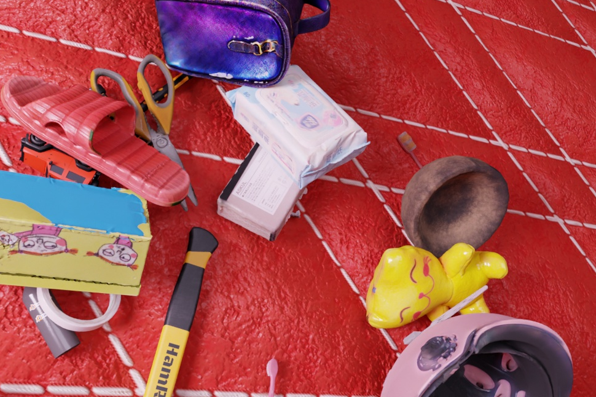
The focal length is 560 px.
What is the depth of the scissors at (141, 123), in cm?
73.9
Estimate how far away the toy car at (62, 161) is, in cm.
67.6
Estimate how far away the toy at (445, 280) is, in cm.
79.0
